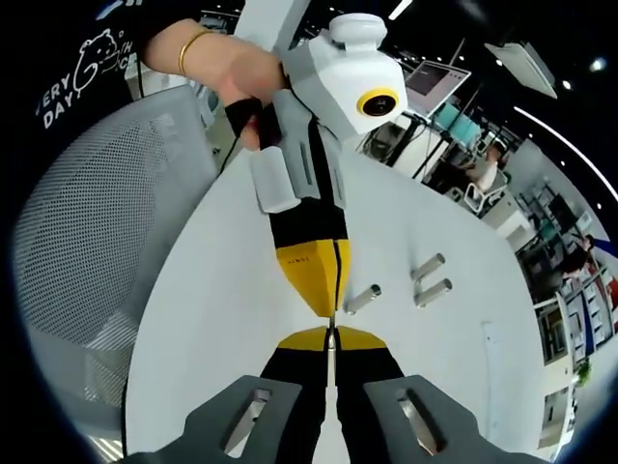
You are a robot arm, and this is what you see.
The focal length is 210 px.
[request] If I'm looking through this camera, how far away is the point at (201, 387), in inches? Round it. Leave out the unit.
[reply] 5
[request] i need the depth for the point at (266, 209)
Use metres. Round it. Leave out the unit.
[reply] 0.10
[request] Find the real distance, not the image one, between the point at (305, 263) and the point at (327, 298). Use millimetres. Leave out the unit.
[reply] 22
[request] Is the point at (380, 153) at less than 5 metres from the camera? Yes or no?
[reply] yes
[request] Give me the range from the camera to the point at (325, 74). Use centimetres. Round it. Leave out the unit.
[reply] 8
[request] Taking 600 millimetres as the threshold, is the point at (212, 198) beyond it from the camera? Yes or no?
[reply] no
